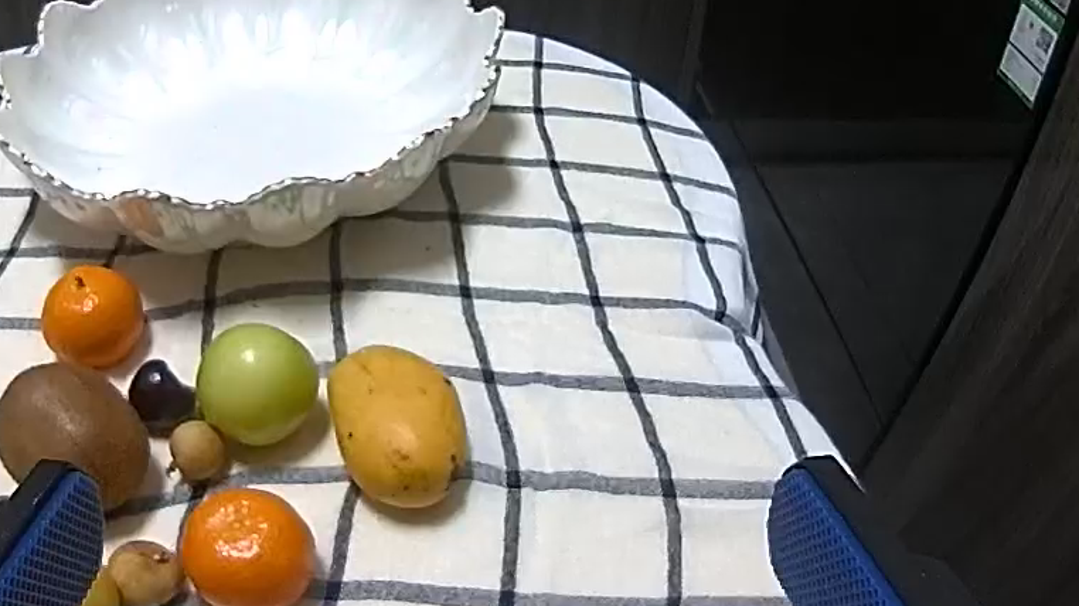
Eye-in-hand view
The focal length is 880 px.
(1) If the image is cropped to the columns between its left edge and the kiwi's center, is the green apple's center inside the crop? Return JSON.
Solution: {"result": "no"}
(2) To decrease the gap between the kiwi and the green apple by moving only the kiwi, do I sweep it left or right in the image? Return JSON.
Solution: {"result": "right"}
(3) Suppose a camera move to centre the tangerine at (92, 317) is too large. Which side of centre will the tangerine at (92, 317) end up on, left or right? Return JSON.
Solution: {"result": "right"}
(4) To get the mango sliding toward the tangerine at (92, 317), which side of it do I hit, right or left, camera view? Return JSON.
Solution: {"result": "right"}
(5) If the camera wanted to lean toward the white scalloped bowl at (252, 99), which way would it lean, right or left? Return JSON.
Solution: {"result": "left"}
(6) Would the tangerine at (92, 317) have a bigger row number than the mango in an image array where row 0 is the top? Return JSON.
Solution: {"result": "no"}
